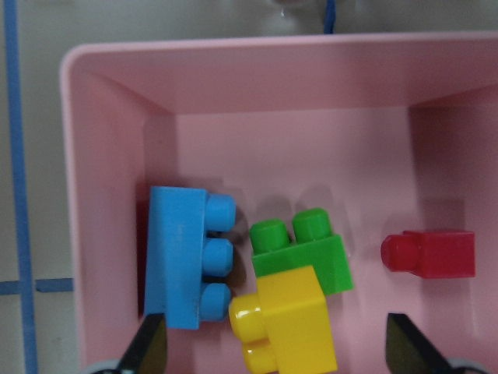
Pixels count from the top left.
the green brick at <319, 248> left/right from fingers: right by 1.4 inches
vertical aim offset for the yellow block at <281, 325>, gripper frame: down by 1.3 inches
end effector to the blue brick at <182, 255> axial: 3.9 inches
